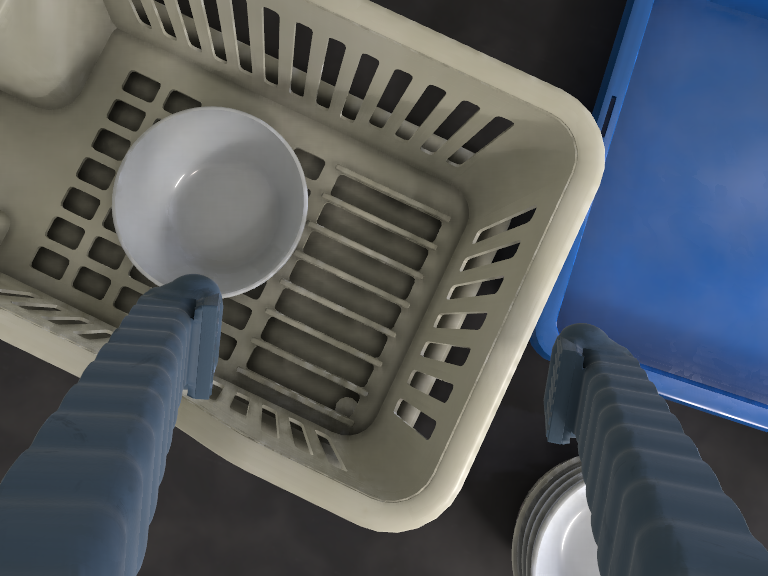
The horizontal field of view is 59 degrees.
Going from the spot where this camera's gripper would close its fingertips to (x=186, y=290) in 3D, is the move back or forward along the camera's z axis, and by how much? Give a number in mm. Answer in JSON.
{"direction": "back", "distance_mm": 21}

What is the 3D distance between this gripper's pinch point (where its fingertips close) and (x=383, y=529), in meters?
0.10

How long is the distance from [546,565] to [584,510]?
42 mm

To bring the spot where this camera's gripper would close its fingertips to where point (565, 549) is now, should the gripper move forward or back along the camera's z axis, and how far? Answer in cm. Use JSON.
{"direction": "forward", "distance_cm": 10.9}

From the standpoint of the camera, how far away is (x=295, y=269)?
486mm

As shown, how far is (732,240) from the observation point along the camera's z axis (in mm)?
490

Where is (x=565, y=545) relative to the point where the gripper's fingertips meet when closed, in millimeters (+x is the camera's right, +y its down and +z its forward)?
(109, 126, 109)

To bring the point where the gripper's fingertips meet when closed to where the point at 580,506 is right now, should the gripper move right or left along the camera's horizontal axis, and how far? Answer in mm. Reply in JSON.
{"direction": "right", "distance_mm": 118}

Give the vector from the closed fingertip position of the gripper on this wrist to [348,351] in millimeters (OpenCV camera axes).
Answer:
(-24, 14, 159)

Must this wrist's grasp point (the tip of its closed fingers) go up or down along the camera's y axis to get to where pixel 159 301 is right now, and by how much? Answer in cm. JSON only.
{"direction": "up", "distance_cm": 2.4}

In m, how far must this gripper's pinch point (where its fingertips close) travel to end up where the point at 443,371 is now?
0.10

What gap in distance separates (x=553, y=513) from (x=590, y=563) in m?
0.07

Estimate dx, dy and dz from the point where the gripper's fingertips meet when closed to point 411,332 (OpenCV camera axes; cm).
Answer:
(1.8, 0.2, 16.5)

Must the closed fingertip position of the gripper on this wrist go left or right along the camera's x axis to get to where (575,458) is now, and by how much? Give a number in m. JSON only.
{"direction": "right", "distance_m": 0.116}

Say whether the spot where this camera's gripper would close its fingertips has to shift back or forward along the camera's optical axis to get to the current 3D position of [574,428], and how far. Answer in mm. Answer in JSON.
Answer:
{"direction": "back", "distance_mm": 37}

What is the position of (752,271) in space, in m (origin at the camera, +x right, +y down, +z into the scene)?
(0.264, -0.012, 0.489)

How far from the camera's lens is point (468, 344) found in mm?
380

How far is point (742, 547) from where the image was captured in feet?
0.39

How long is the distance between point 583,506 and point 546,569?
0.04 metres

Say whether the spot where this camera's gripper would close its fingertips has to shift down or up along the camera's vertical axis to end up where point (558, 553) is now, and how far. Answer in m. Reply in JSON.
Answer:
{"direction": "down", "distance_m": 0.130}
